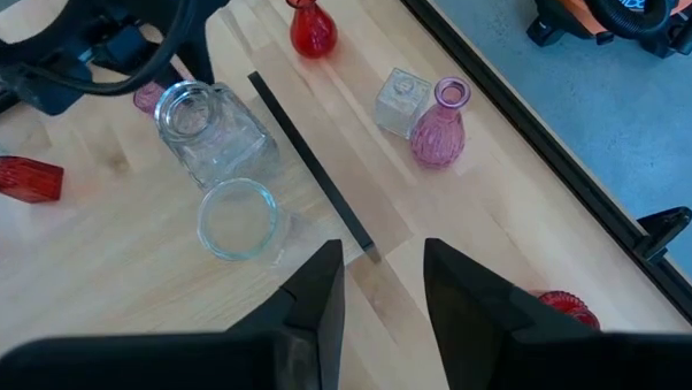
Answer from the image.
Depth estimate for pixel (106, 65), please. [mm]
Answer: 244 millimeters.
What depth does the camera see pixel (90, 59) at in mm?
Answer: 236 millimeters.
Measure the straight-line distance from pixel (90, 59) to pixel (531, 36). [mm]
Answer: 1533 millimeters.
Along the viewing direction, how far away is pixel (669, 295) in mm?
Answer: 426 millimeters.
Which of these two is further from the camera: pixel (531, 36), pixel (563, 154)?
Answer: Pixel (531, 36).
Distance between pixel (669, 295) and pixel (106, 65) please
[mm]
Answer: 594 millimeters.
Relative to the camera, is pixel (146, 290) nearer than pixel (71, 184)? (Y/N)
Answer: Y.
